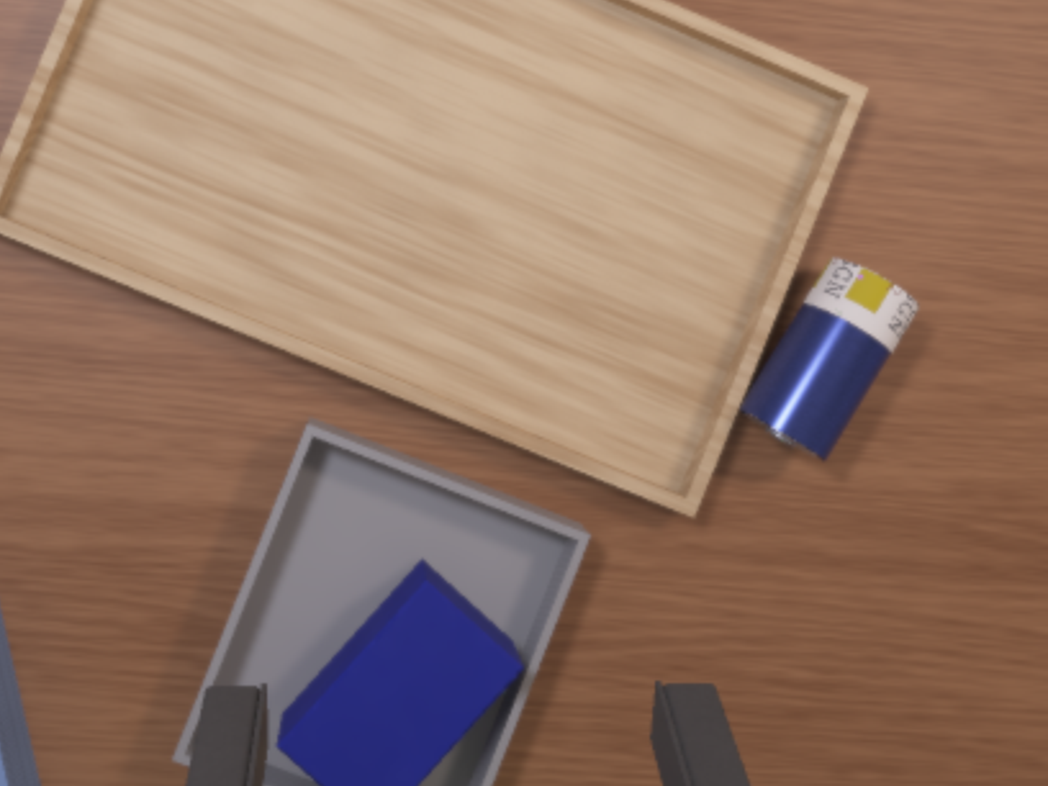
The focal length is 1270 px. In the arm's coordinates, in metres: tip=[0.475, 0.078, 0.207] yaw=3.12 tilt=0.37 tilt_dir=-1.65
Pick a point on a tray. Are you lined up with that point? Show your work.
Tray: pixel (348, 568)
Going straight down, the gripper lands at: (400, 440)
Offset right in the image ≈ -0.018 m
Offset up in the image ≈ -0.043 m
Image right, in the arm's axes = (cos(yaw), sin(yaw)) = (cos(3.12), sin(3.12)) = (-1.000, 0.022)
Image up, in the arm's axes = (-sin(yaw), cos(yaw)) = (-0.022, -1.000)
Move = offset right × image right + offset up × image up = -0.018 × (-1.000, 0.022) + (-0.043) × (-0.022, -1.000) = (0.019, 0.043) m
New position = tip + move = (0.475, 0.078) + (0.019, 0.043) = (0.494, 0.121) m
Length of the move = √(0.019² + 0.043²) = 0.047 m
Lined up (within 0.02 m)? 0.047 ≥ 0.02, so no
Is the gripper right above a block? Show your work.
Block: pixel (399, 697)
Going straight down, the gripper lands at: (400, 440)
Offset right in the image ≈ -0.001 m
Offset up in the image ≈ -0.077 m
Image right, in the arm's axes = (cos(yaw), sin(yaw)) = (cos(3.12), sin(3.12)) = (-1.000, 0.022)
Image up, in the arm's axes = (-sin(yaw), cos(yaw)) = (-0.022, -1.000)
Move = offset right × image right + offset up × image up = -0.001 × (-1.000, 0.022) + (-0.077) × (-0.022, -1.000) = (0.003, 0.077) m
New position = tip + move = (0.475, 0.078) + (0.003, 0.077) = (0.478, 0.155) m
Length of the move = √(0.003² + 0.077²) = 0.077 m
Lined up (within 0.02 m)? 0.077 ≥ 0.02, so no
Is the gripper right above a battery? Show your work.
Battery: pixel (828, 358)
Going straight down, the gripper lands at: (400, 440)
Offset right in the image ≈ 0.139 m
Offset up in the image ≈ 0.030 m
Image right, in the arm's axes = (cos(yaw), sin(yaw)) = (cos(3.12), sin(3.12)) = (-1.000, 0.022)
Image up, in the arm's axes = (-sin(yaw), cos(yaw)) = (-0.022, -1.000)
Move = offset right × image right + offset up × image up = 0.139 × (-1.000, 0.022) + 0.030 × (-0.022, -1.000) = (-0.140, -0.027) m
New position = tip + move = (0.475, 0.078) + (-0.140, -0.027) = (0.335, 0.051) m
Length of the move = √((-0.140)² + (-0.027)²) = 0.143 m
Lined up (within 0.02 m)? 0.143 ≥ 0.02, so no
